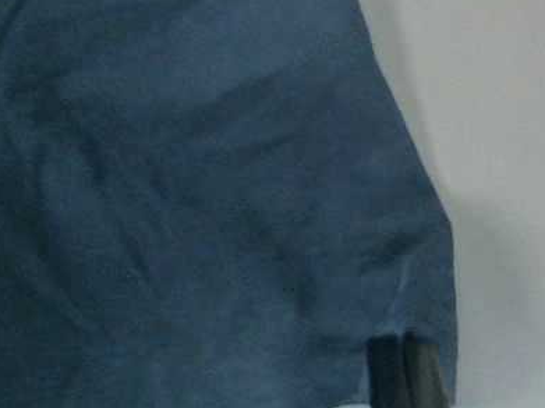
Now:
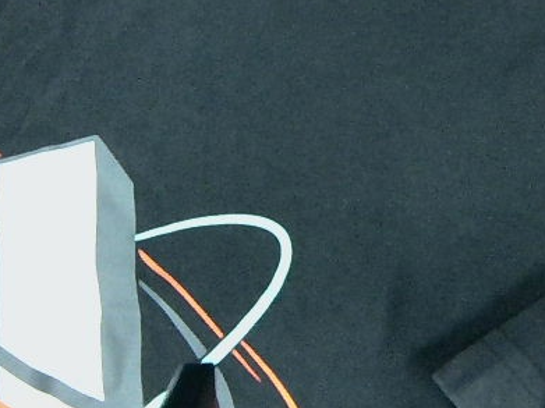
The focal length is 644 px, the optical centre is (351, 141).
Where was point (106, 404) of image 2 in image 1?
out of view
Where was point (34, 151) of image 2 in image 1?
out of view
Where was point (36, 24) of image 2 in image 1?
out of view
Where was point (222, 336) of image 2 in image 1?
out of view
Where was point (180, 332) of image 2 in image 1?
out of view
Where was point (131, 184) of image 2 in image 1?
out of view
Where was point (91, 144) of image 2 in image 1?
out of view
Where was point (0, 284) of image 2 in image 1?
out of view
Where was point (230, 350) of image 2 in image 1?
out of view
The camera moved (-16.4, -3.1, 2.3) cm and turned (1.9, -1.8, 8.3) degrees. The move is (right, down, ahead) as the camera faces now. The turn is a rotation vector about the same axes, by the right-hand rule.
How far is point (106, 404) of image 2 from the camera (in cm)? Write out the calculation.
Same point in image 1: out of view, so can't triangulate
Depth by eye: about 20.1 cm
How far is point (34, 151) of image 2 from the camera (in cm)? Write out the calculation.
Same point in image 1: out of view, so can't triangulate
Depth by eye: about 21.7 cm
